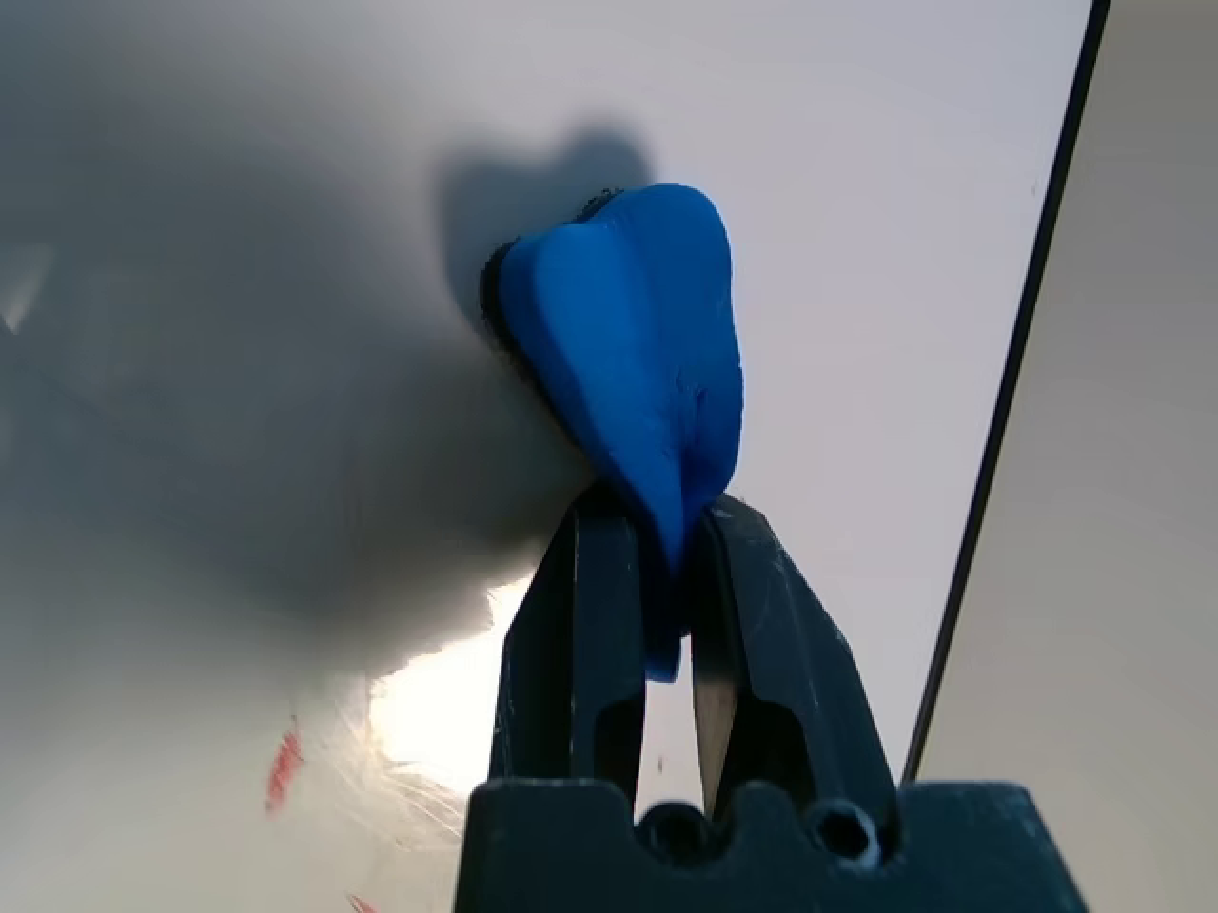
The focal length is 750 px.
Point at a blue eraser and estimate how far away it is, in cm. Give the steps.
Position in the image: (611, 299)
Edge pixels: (567, 428), (732, 315)
Size in the image = sqrt((732 - 567)**2 + (428 - 315)**2) = 200 px
Real size ~ 2.8 cm
Distance from the camera = focal length * real size / size in the image = 750 * 2.8 / 200 = 10.5 cm
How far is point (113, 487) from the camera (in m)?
0.096
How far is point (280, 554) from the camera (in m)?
0.110
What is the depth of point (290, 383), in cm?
10.3
